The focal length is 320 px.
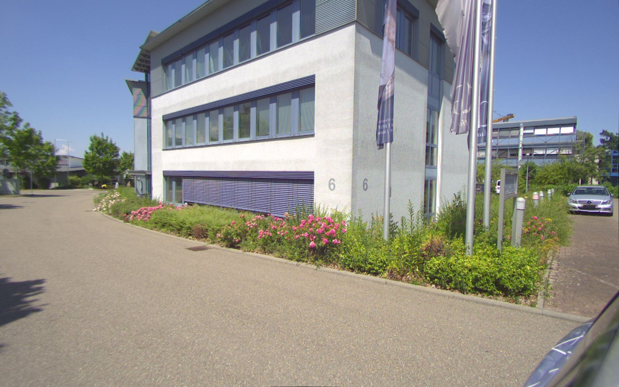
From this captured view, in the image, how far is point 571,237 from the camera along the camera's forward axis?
800 centimetres

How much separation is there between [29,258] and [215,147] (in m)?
9.52

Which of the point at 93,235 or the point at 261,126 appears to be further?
the point at 261,126

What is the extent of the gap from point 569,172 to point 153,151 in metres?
43.1

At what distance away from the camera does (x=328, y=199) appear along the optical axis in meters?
10.7

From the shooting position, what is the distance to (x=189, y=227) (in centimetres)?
939

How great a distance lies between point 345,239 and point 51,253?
21.2 feet

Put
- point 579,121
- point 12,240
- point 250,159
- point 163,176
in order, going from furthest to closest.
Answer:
1. point 579,121
2. point 163,176
3. point 250,159
4. point 12,240

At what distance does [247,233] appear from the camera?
8.25 m

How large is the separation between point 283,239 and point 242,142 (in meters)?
7.87

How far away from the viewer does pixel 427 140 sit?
14048 millimetres

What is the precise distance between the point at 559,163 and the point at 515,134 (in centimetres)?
1299

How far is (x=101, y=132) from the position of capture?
58.7 meters

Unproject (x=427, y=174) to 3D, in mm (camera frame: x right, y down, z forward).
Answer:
(5627, -670, 14725)

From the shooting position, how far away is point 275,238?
722 centimetres

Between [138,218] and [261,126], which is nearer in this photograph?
[138,218]

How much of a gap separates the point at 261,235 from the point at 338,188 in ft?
12.8

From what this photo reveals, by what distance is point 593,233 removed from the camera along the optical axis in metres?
9.21

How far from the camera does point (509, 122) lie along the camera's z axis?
48541mm

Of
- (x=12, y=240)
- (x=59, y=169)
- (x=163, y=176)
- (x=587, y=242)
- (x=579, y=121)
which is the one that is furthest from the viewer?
(x=59, y=169)

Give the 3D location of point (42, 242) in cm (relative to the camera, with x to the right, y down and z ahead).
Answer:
(-689, 132, 839)

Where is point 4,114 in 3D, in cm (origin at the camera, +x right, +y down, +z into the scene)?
(-2900, -693, 3080)

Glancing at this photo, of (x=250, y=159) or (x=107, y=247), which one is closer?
(x=107, y=247)
